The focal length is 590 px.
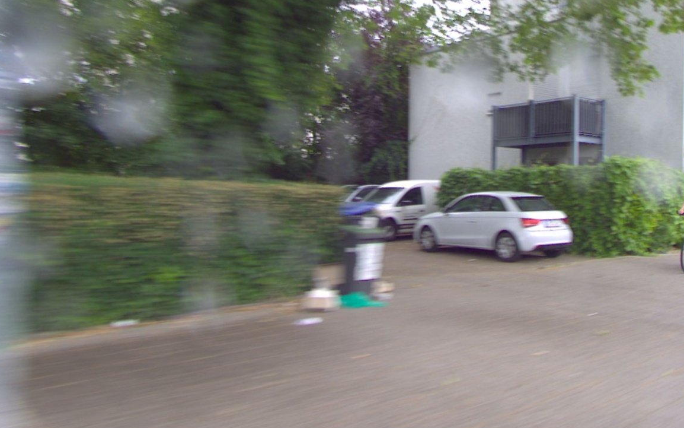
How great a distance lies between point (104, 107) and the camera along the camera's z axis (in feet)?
70.4

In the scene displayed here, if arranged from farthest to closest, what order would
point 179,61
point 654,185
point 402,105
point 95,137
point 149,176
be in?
point 402,105 > point 95,137 > point 654,185 > point 179,61 > point 149,176

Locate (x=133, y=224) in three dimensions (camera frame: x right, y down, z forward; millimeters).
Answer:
(-2109, 101, 6239)

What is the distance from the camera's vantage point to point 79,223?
5.91 m

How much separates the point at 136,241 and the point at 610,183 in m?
10.1

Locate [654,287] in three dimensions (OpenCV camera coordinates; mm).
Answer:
(4720, 1069, 8531)

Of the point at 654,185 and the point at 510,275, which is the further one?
the point at 654,185

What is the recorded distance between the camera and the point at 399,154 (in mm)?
22134

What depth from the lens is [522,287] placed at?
27.9 ft

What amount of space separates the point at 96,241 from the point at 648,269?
8.87m

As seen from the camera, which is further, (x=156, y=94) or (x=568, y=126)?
(x=568, y=126)

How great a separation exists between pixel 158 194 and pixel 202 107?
201 centimetres

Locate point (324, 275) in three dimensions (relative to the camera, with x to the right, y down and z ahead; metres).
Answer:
(-0.21, 0.76, 7.62)

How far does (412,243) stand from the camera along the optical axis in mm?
15581

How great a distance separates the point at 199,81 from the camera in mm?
7589

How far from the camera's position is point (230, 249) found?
687 cm

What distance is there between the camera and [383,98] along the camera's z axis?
71.3 ft

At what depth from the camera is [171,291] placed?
21.4 feet

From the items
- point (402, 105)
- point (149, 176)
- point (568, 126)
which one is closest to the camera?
point (149, 176)

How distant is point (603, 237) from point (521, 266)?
9.89 ft

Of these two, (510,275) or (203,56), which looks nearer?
(203,56)

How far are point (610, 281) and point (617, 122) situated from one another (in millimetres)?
8012

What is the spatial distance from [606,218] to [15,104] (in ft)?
51.3
